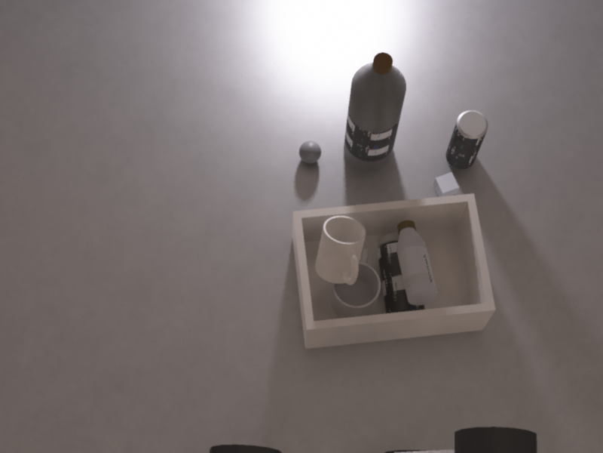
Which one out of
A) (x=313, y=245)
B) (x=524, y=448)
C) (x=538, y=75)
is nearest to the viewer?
(x=524, y=448)

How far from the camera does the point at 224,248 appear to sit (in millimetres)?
1776

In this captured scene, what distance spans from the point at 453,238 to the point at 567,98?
358mm

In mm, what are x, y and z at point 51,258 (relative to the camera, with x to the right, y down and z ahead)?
(-430, 55, 1766)

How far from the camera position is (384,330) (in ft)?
5.442

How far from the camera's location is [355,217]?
1696mm

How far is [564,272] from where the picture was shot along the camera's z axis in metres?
1.768

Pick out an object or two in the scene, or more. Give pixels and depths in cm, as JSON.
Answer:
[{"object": "mug", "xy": [357, 292], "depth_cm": 174.4}, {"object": "bottle", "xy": [374, 113], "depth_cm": 162.6}]

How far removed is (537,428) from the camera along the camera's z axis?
167.2cm

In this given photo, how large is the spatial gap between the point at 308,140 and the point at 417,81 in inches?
9.24

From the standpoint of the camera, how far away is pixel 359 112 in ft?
5.391

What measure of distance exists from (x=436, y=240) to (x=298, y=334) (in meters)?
0.292

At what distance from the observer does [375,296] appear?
1.657 meters

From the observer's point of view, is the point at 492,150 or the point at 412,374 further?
the point at 492,150

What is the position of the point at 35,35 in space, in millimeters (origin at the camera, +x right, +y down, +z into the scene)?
(-498, -356, 1923)

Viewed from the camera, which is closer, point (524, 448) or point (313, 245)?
point (524, 448)

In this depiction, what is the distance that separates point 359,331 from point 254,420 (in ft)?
0.739

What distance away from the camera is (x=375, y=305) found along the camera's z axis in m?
1.724
